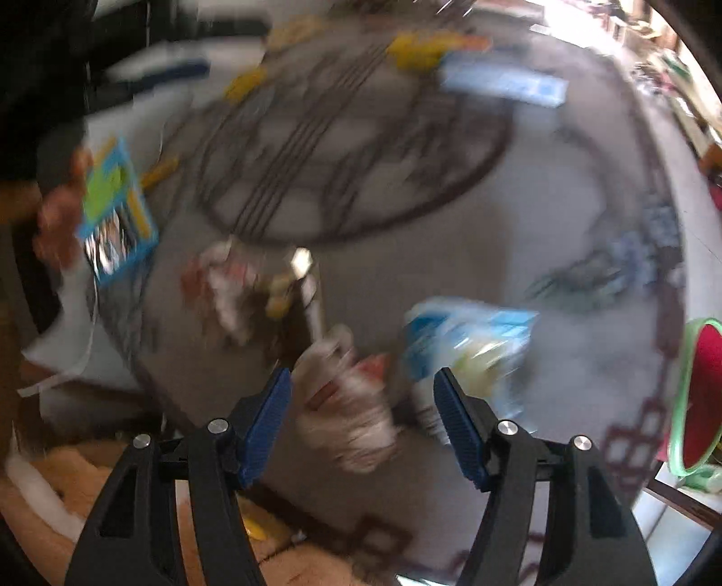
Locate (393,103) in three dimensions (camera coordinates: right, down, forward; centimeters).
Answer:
(3.6, -23.5, 26.1)

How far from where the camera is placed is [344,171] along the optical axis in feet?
0.814

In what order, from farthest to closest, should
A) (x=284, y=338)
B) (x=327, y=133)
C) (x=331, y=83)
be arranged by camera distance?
(x=331, y=83), (x=327, y=133), (x=284, y=338)

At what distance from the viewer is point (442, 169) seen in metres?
0.223

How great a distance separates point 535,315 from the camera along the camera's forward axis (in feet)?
0.573

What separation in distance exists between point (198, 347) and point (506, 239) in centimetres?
30.0

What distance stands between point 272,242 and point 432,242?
0.476ft

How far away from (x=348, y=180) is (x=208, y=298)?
0.163 metres

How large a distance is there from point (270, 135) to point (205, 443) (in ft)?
1.177

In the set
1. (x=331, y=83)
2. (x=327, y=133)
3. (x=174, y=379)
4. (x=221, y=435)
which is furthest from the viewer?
(x=331, y=83)

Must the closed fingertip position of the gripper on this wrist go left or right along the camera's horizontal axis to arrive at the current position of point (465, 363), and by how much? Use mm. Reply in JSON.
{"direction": "right", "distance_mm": 66}

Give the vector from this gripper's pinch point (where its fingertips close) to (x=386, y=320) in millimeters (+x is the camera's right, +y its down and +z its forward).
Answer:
(16, -24, 74)

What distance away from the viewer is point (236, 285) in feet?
0.631

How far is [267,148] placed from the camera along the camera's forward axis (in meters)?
0.292

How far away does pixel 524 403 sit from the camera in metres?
0.162

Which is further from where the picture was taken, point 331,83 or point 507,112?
point 331,83

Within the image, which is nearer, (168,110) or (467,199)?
(467,199)

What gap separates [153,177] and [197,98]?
0.236 meters

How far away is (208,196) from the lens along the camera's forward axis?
300mm

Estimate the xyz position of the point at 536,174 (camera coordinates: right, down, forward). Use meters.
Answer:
(0.160, -0.120, 0.198)

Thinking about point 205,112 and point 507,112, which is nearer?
point 507,112

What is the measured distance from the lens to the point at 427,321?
0.168 m

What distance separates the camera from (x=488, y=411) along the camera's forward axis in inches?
3.35

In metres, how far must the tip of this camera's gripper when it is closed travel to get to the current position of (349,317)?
0.087

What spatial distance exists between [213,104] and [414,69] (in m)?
0.413

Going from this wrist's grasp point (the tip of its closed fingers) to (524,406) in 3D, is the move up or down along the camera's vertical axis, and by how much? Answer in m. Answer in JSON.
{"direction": "down", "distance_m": 0.036}

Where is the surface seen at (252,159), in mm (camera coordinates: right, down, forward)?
(-138, -182, 294)
